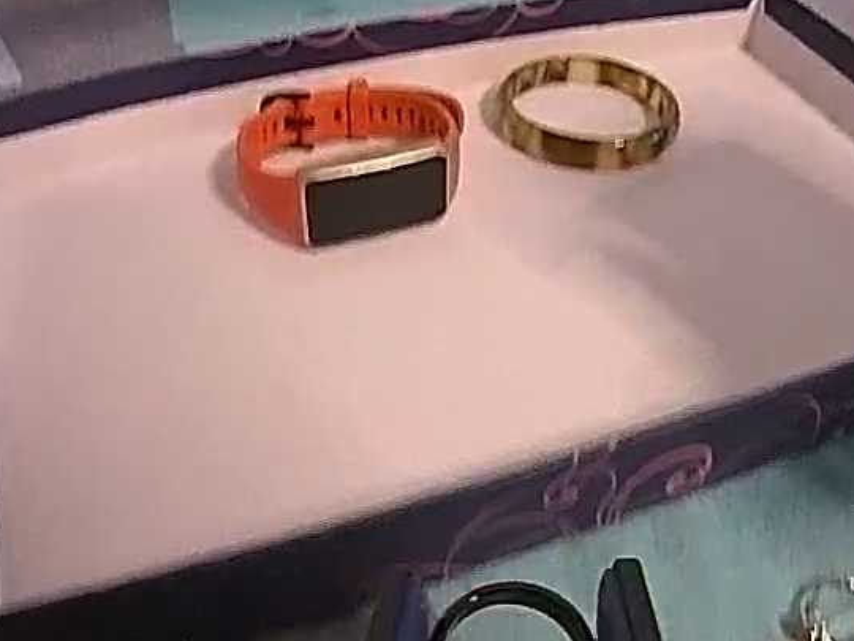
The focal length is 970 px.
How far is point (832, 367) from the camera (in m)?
0.205
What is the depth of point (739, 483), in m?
0.222
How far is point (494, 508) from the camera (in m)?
0.185
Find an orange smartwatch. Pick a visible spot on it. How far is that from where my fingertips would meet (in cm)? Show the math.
Where the fingertips would meet: pixel (503, 601), depth ~ 13.1 cm
Orange smartwatch: pixel (369, 193), depth ~ 26.2 cm
Ahead = object depth - fingertip depth = 26.2 - 13.1 = 13.1 cm
Right of the fingertips ~ -3.7 cm
Down from the fingertips ~ -7.7 cm
Total distance = sqrt(ahead**2 + right**2 + down**2) = sqrt(13.1**2 + (-3.7)**2 + (-7.7)**2) = 15.6 cm
